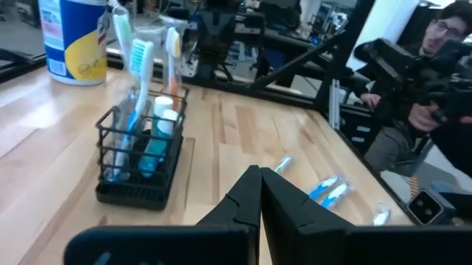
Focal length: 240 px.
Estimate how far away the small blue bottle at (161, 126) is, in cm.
27.8
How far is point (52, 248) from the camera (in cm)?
20.4
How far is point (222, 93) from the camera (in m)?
0.696
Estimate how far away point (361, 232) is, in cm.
3.5
